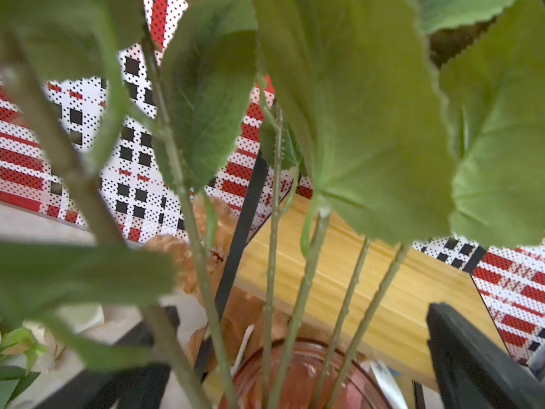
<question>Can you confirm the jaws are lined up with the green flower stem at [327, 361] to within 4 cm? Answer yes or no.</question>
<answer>no</answer>
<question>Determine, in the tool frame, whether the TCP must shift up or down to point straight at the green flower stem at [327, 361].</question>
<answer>down</answer>
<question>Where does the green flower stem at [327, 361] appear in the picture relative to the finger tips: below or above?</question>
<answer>below</answer>
